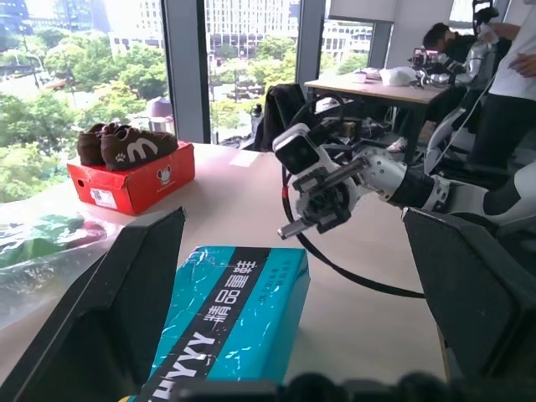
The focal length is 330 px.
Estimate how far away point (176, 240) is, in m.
0.095
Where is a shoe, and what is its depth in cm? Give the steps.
Pixel: (129, 148)
Edge pixels: (102, 155), (166, 133)
Size in the image = √((166 − 102)² + (155 − 133)²) = 68 px
Physical size ≈ 11.3 cm
Depth = focal length × physical size ÷ size in the image = 330 × 11.3 ÷ 68 = 54.8 cm
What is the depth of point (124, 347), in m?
0.064
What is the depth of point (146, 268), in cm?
7.2
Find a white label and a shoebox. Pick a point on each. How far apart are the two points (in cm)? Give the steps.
White label: pixel (103, 197), depth ≈ 52.6 cm
Shoebox: pixel (127, 192), depth ≈ 51.5 cm
Difference in the image plane ≈ 4.5 cm
Depth difference = 52.6 − 51.5 = 1.1 cm
Straight-line distance = √(difference in the image plane² + depth difference²) = √(4.5² + 1.1²) = 4.6 cm
